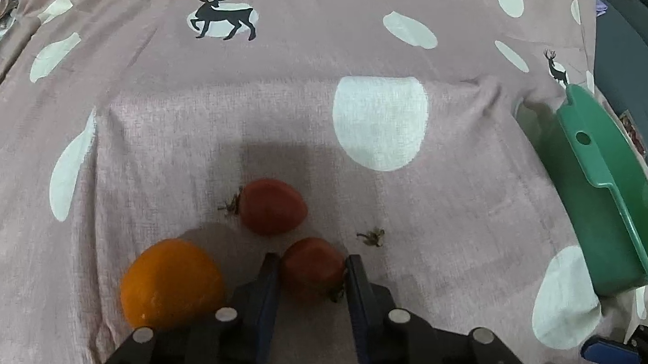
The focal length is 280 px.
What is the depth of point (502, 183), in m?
0.155
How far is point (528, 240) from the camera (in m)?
0.137
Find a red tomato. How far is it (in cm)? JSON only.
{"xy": [313, 266], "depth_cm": 10.6}
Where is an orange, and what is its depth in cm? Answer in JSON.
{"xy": [172, 289], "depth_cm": 8.0}
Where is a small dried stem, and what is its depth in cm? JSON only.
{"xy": [372, 237], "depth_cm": 14.1}
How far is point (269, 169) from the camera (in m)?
0.141
